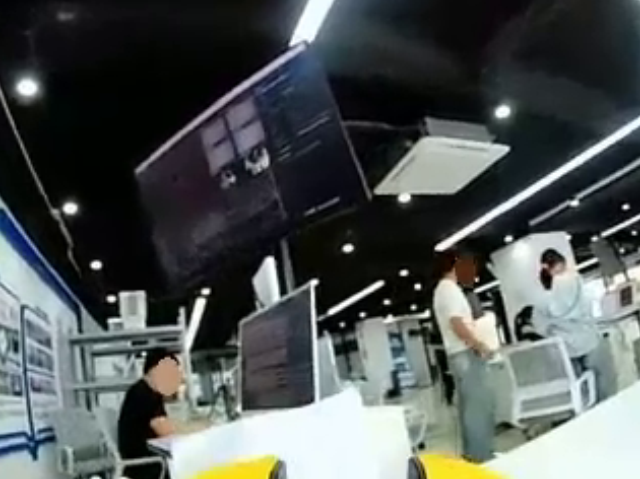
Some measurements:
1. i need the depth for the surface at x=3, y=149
It's about 7.8 ft away.
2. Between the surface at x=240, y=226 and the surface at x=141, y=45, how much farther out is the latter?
Looks like 4.2 ft.
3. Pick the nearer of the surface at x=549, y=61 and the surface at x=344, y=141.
Should be the surface at x=344, y=141.
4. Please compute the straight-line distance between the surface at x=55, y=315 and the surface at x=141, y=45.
9.6 ft or so.
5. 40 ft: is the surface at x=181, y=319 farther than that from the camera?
No
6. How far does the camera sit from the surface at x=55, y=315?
I'd say 12.1 ft.
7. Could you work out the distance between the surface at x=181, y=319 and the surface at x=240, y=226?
My estimate is 13.3 ft.
